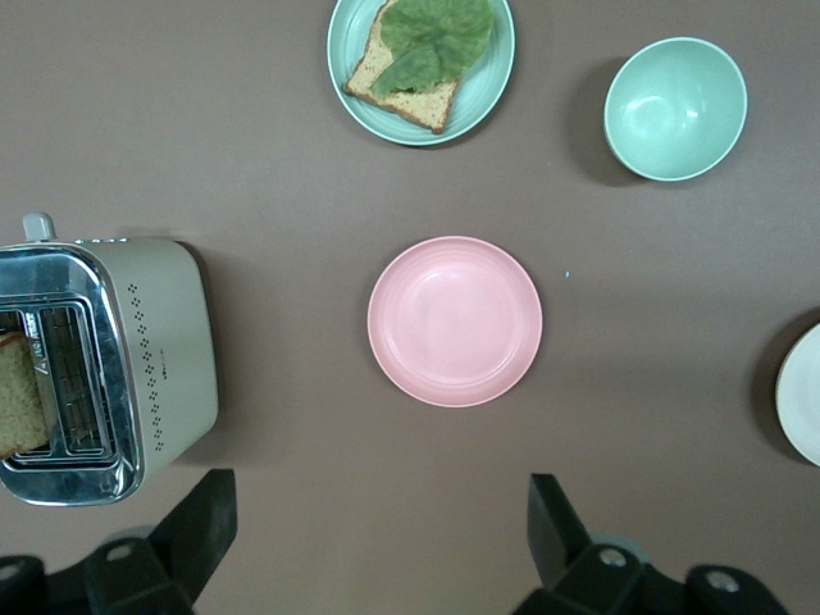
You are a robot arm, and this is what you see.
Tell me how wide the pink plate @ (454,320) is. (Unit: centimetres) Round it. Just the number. 20
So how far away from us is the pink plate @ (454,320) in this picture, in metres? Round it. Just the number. 0.59
